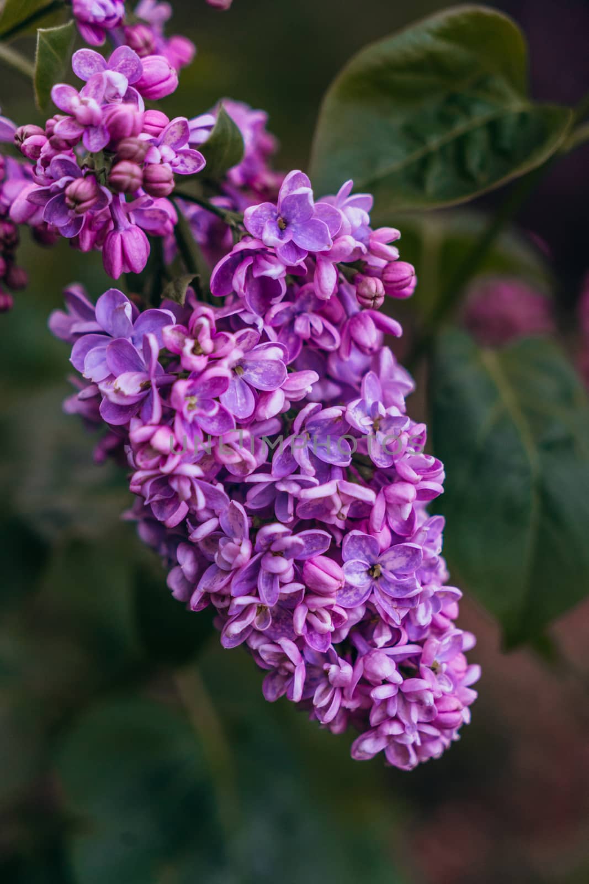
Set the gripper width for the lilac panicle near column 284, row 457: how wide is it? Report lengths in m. My estimate is 0.056 m.
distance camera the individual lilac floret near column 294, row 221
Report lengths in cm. That's 23.7 cm.
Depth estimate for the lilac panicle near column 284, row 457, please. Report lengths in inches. About 9.2 in.
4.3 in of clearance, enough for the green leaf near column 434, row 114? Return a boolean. true
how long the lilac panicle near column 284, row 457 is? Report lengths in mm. Approximately 133 mm.
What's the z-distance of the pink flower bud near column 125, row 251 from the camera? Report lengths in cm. Roughly 23.5 cm.
